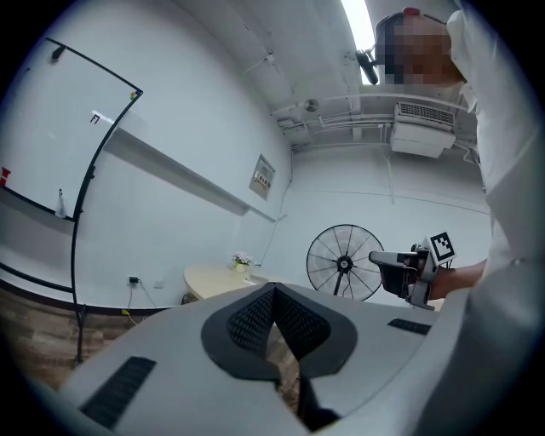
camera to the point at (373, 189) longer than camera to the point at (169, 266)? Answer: yes
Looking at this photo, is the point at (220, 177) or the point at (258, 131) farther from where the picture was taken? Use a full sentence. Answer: Seen from the camera, of the point at (220, 177) and the point at (258, 131) the further one is the point at (258, 131).
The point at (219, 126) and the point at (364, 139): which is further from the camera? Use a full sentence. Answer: Comparing how far the point at (219, 126) and the point at (364, 139) are from the camera, the farther is the point at (364, 139).
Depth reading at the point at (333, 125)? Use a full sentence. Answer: In this image, the depth of the point at (333, 125) is roughly 1.78 meters.
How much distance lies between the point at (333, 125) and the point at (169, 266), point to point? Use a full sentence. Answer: Going straight from the point at (333, 125) to the point at (169, 266) covers 3.00 meters.
